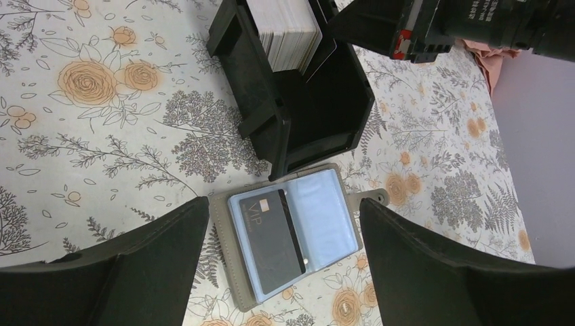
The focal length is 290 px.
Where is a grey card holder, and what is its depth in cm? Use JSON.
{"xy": [242, 284], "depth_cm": 25.1}
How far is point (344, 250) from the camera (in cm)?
31.2
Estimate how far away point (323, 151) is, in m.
0.30
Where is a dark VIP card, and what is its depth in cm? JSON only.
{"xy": [274, 246], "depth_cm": 26.9}
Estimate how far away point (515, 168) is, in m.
0.64
